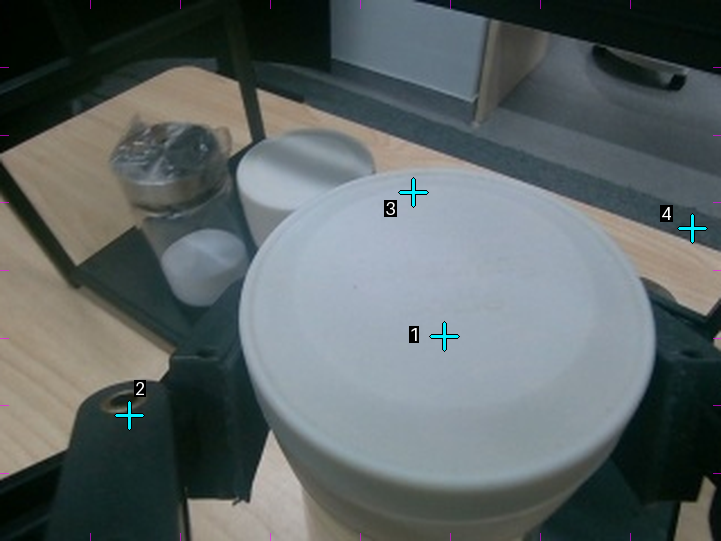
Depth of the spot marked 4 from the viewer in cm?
133.4 cm.
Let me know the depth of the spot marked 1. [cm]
7.1 cm.
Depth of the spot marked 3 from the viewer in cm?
9.4 cm.
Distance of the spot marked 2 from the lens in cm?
6.4 cm.
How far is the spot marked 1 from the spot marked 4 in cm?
157.0 cm.
